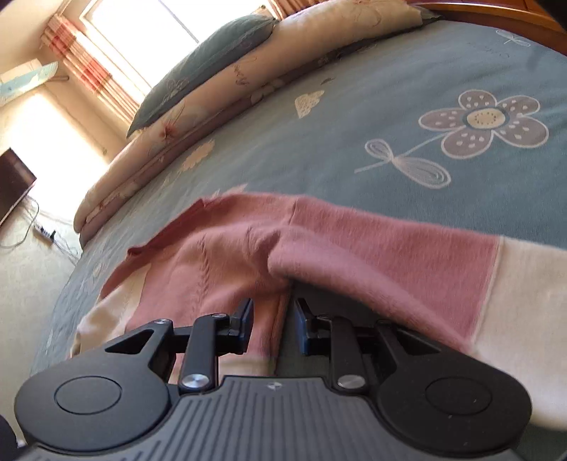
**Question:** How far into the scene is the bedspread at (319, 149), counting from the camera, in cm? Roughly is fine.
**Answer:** 34 cm.

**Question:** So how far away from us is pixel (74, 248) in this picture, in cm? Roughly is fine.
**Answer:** 167 cm.

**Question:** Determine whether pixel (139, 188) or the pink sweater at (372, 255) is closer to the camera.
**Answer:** The pink sweater at (372, 255).

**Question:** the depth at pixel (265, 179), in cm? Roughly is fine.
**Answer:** 37 cm.

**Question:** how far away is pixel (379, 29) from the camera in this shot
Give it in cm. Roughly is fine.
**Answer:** 51 cm.

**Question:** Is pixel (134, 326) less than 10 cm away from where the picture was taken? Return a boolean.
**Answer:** False

